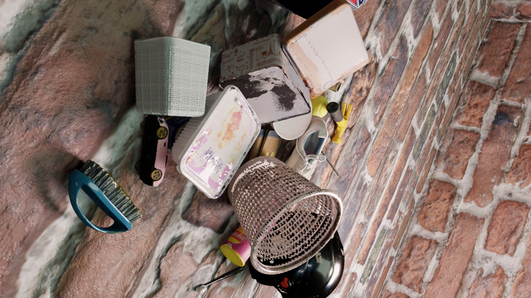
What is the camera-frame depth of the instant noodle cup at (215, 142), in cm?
66.4
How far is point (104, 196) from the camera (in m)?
0.552
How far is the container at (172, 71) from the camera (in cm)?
58.8
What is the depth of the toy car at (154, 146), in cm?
63.4
